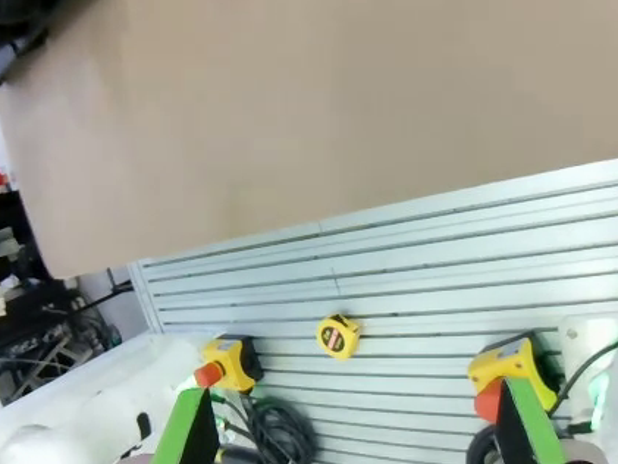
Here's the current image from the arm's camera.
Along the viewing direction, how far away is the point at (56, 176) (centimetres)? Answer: Close to 83.9 centimetres.
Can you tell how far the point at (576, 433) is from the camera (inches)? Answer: Estimated at 20.3 inches.
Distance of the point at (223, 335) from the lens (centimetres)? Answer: The camera is 90.5 centimetres from the point at (223, 335).
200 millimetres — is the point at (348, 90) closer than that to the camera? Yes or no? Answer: No
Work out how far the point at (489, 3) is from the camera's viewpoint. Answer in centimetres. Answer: Around 35.3 centimetres.
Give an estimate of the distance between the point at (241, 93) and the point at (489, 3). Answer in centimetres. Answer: Just about 26.8 centimetres.
